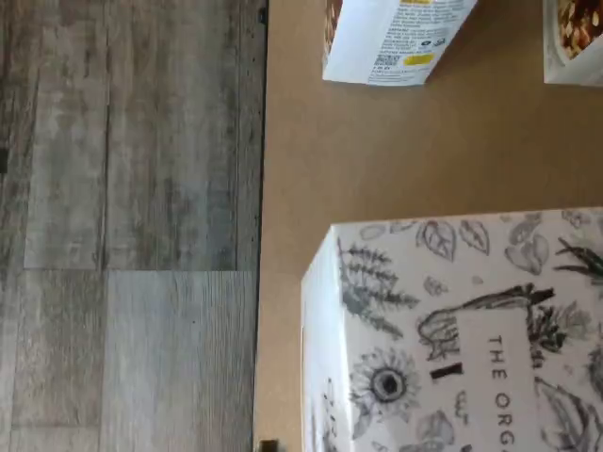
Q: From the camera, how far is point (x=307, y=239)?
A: About 308 millimetres from the camera.
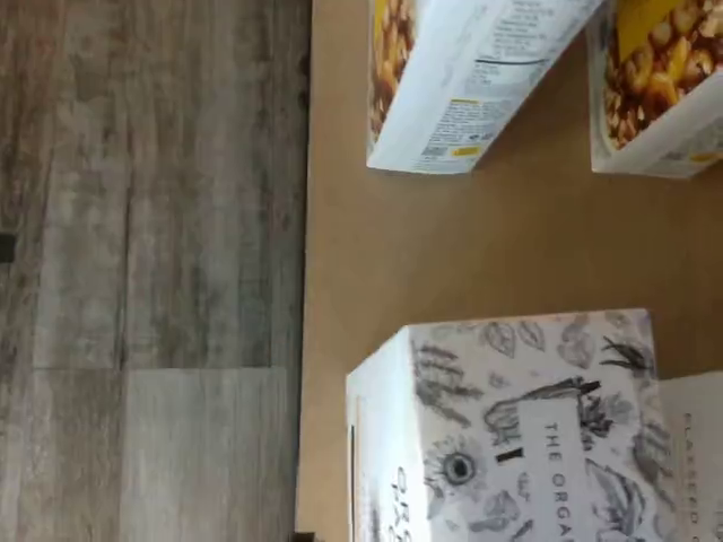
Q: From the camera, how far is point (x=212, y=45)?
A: About 452 millimetres from the camera.
